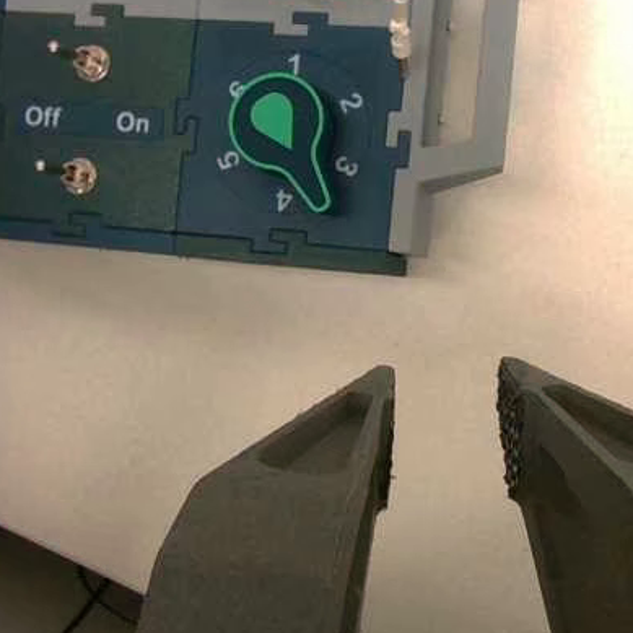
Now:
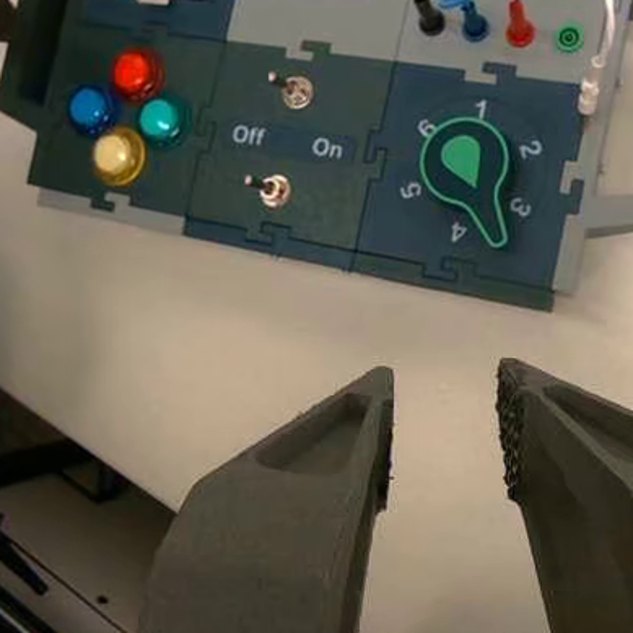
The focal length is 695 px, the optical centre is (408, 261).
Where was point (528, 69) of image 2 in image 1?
[341, 15]
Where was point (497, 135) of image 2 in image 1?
[308, 90]
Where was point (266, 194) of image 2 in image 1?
[68, 180]
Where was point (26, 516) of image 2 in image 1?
out of view
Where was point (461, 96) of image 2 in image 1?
[272, 52]
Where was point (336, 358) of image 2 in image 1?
[187, 352]
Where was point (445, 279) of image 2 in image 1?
[275, 253]
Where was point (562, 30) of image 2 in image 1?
out of view
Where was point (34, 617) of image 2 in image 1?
out of view
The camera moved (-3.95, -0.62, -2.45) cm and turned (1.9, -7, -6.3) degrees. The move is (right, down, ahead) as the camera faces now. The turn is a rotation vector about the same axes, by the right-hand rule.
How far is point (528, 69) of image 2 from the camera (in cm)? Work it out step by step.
Same point in image 1: (341, 15)
Lens distortion: small
Without the rotation = (341, 15) rotated by (-1.9, 7, 6.3) degrees = (452, 40)
Parallax in x = 452 - 528 = -76 px
Pixels from centre = 452 - 408 = 44 px
Depth = (focal length * move right - pixels from centre * move ahead) / parallax = (695 * (-3.95) - 44 * (-2.45)) / (-76) = (-2745.25 - (-107.8)) / (-76) = -2637.45 / (-76) = 34.7 cm
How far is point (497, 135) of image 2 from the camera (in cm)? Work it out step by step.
Same point in image 1: (308, 90)
Lens distortion: small
Without the rotation = (308, 90) rotated by (-1.9, 7, 6.3) degrees = (412, 110)
Parallax in x = 412 - 497 = -85 px
Pixels from centre = 412 - 408 = 4 px
Depth = (focal length * move right - pixels from centre * move ahead) / parallax = (695 * (-3.95) - 4 * (-2.45)) / (-85) = (-2745.25 - (-9.8)) / (-85) = -2735.45 / (-85) = 32.2 cm
